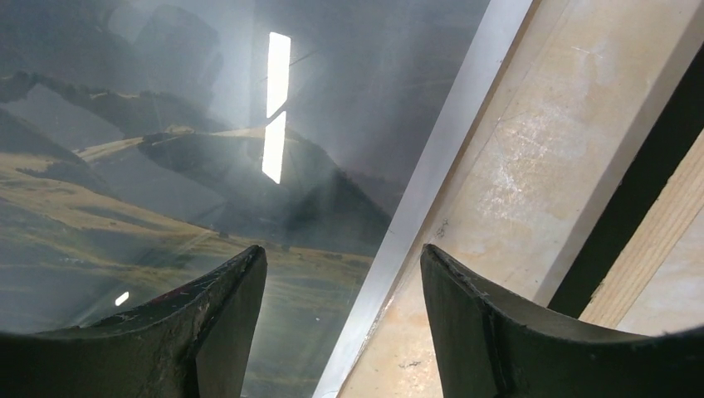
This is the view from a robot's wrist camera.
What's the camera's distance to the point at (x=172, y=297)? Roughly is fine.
around 90 millimeters

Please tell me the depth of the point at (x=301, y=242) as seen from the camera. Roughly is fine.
around 163 millimeters

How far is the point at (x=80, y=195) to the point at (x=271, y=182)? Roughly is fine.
around 100 millimeters

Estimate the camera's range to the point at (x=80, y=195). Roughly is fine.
around 172 millimeters

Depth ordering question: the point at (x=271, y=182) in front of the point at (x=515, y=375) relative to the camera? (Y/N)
N

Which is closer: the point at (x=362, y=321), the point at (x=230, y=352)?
the point at (x=230, y=352)

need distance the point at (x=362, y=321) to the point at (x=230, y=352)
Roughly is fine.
around 86 millimeters

